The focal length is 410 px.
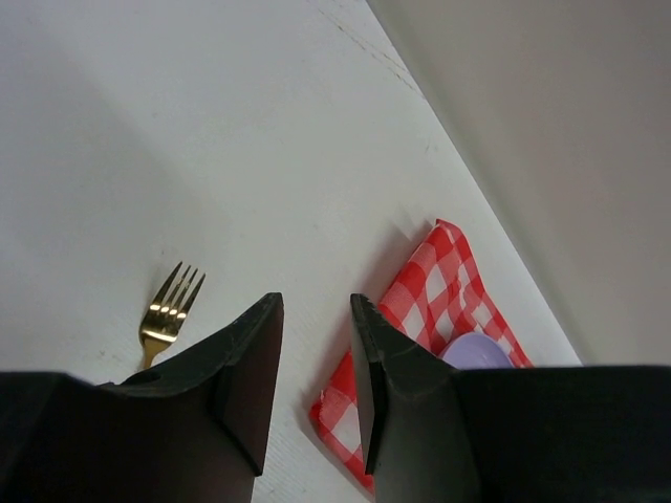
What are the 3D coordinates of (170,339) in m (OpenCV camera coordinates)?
(-0.106, 0.052, 0.258)

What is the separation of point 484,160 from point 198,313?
47.3 centimetres

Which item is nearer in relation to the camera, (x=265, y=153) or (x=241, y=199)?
(x=241, y=199)

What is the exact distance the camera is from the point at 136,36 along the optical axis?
11.50 inches

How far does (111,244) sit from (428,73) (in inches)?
18.15

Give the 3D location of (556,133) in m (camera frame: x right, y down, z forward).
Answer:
(0.279, -0.158, 0.520)

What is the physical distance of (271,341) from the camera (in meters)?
0.126

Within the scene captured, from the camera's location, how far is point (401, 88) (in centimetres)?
51.7

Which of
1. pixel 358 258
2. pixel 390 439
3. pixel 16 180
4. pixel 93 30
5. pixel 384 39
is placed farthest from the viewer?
pixel 384 39

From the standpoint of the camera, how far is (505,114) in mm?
537

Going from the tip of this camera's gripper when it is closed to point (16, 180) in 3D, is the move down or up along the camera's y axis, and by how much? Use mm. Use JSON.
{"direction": "up", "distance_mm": 59}

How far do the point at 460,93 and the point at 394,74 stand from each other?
3.94 inches

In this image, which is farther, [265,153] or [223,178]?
[265,153]

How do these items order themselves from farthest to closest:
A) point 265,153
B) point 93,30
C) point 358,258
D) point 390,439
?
point 358,258
point 265,153
point 93,30
point 390,439

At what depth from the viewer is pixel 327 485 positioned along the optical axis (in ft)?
1.031

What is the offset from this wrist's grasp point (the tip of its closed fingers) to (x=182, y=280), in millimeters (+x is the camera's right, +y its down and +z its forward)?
(-98, -1, 124)

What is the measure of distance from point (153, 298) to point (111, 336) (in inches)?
1.30

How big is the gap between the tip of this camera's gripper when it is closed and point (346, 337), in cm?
21.7

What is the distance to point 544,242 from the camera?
0.628 meters

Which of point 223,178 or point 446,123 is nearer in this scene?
point 223,178

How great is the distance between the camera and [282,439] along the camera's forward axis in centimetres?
29.7

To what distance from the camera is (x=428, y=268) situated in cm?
39.2

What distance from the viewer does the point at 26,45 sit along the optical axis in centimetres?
24.3

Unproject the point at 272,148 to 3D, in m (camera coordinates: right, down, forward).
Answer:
(-0.057, -0.094, 0.352)

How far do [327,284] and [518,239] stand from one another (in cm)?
40.5

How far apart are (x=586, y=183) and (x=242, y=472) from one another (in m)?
0.590

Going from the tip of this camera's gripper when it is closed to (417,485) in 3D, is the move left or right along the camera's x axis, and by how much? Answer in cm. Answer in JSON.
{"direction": "right", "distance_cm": 1.8}
